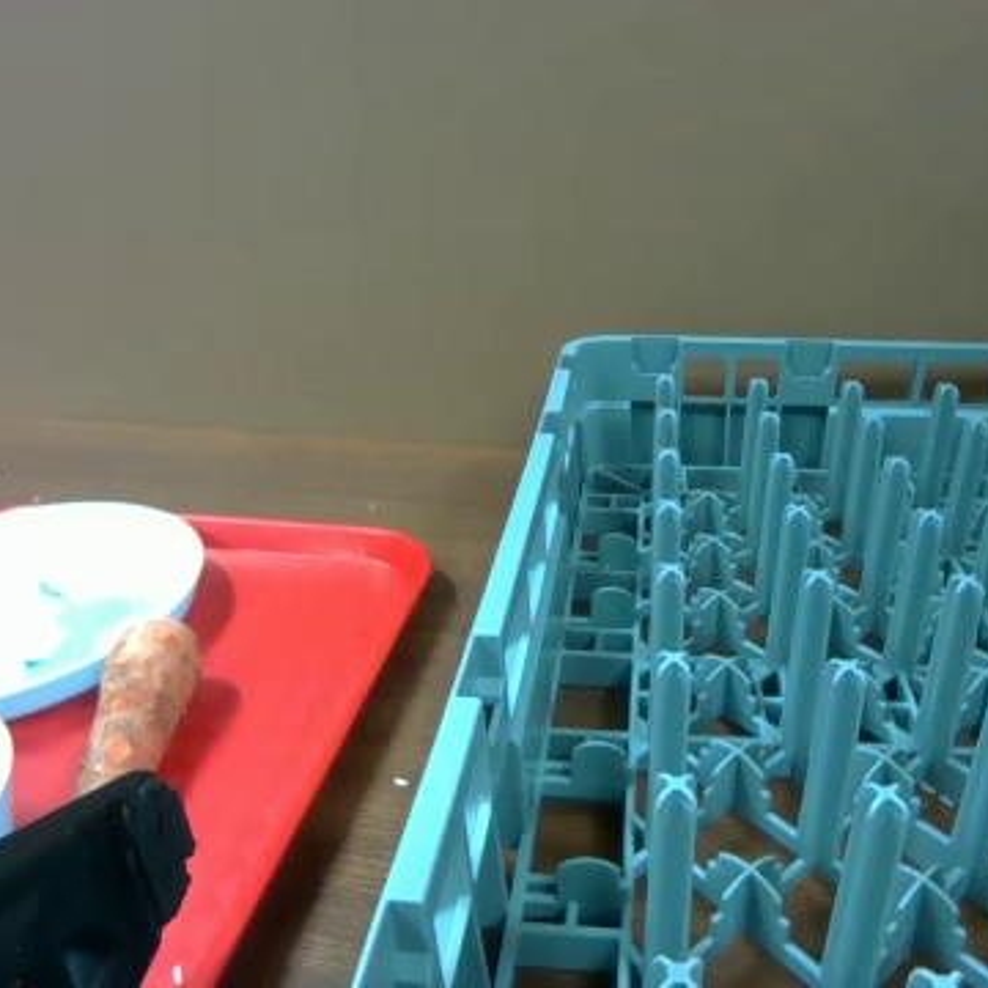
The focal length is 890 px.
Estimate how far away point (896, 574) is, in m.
0.431
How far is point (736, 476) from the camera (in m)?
0.574
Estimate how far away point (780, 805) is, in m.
0.337
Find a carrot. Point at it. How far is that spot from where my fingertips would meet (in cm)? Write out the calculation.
Where the fingertips would meet: at (598, 819), depth ≈ 9.5 cm
Carrot: at (155, 660), depth ≈ 36.1 cm
Ahead = object depth - fingertip depth = 36.1 - 9.5 = 26.6 cm
Right of the fingertips ≈ -18.1 cm
Down from the fingertips ≈ 3.4 cm
Distance = √(ahead² + right² + down²) = √(26.6² + (-18.1)² + 3.4²) = 32.4 cm
